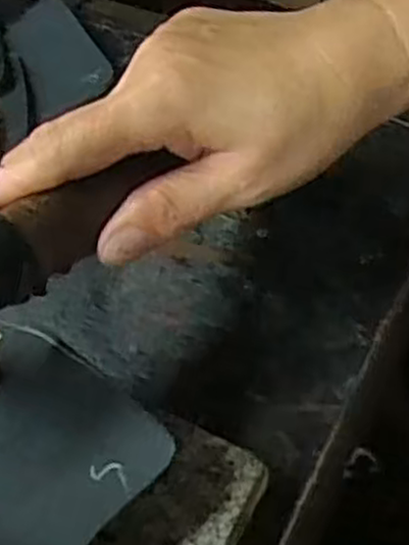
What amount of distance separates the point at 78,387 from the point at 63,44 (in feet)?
0.717

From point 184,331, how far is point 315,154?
0.107m

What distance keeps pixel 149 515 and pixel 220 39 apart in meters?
0.163

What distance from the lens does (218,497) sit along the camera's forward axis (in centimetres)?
27.2

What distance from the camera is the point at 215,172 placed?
0.251m

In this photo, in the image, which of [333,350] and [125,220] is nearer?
[125,220]

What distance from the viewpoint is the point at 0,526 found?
0.834 feet

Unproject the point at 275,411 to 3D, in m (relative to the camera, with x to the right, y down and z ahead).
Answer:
(0.028, 0.053, 0.304)

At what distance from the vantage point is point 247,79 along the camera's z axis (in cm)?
24.3

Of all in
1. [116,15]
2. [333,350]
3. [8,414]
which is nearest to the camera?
[8,414]

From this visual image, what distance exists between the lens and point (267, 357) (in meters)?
0.317

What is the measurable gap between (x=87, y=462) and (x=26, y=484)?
0.80 inches

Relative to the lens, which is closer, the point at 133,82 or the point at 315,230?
the point at 133,82

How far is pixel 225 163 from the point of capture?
0.817 ft

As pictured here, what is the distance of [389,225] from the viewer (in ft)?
1.125

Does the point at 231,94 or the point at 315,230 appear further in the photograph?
the point at 315,230

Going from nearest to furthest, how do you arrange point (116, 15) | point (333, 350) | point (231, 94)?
point (231, 94), point (333, 350), point (116, 15)

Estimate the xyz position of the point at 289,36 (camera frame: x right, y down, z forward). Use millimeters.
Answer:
(29, -81, 256)

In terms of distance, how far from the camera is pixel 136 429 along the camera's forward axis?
0.260 m

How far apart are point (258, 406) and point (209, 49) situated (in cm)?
13.9

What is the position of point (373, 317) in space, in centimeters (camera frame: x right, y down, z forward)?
(7.0, 1.9, 31.9)

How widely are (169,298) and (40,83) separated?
154 millimetres

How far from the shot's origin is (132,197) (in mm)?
255
